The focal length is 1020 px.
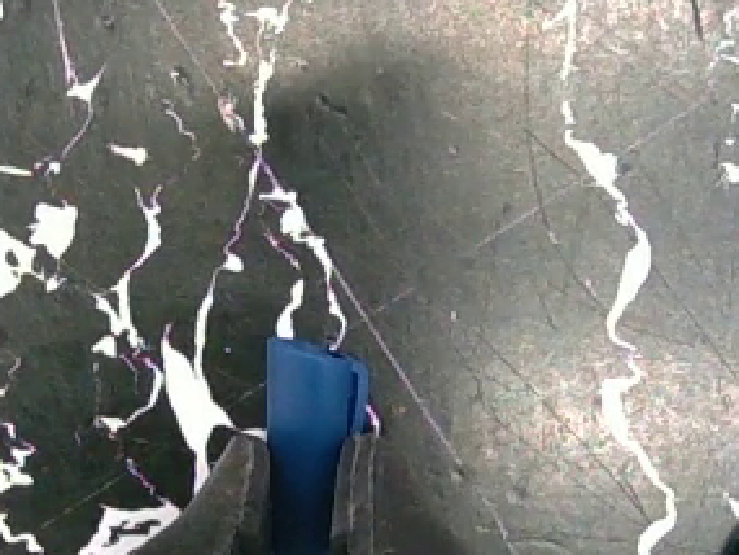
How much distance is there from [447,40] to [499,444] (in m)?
0.059

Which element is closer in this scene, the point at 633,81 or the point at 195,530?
the point at 195,530

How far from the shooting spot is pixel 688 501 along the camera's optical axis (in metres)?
0.153

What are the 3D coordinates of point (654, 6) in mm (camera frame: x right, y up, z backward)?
(39, 37, -142)

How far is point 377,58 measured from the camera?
0.469 feet

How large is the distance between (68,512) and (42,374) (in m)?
0.022

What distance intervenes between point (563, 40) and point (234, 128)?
4.7 cm

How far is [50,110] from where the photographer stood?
14.3 centimetres

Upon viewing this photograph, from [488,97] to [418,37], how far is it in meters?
0.013

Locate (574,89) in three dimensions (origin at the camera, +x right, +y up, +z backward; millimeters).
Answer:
(29, 26, -144)

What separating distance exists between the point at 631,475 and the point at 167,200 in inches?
3.14

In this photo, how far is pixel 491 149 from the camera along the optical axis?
0.476 feet

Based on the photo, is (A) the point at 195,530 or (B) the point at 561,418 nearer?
(A) the point at 195,530

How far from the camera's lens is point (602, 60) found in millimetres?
144

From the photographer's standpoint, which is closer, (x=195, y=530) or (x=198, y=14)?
(x=195, y=530)

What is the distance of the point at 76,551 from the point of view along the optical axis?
15.3 centimetres

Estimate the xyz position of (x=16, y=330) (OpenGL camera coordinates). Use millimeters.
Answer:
(-51, -8, -148)

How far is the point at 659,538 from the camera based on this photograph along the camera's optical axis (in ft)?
0.506

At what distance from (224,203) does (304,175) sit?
0.48 inches

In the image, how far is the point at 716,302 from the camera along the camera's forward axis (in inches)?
5.86

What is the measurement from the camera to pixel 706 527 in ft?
0.506
